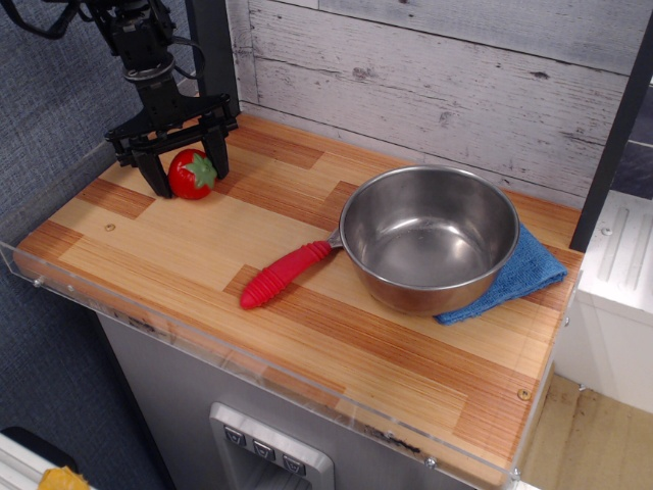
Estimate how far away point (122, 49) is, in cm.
43.9
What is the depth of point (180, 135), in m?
0.502
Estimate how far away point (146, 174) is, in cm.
50.0
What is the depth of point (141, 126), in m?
0.487
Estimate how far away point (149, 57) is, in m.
0.446
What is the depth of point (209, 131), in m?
0.499
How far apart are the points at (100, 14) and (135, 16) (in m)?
0.024
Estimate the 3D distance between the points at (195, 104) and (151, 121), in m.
0.039
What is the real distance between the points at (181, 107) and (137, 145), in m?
0.048
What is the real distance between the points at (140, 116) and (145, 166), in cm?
4.1
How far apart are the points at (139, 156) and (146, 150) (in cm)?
0.8
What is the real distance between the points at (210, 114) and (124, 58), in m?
0.083
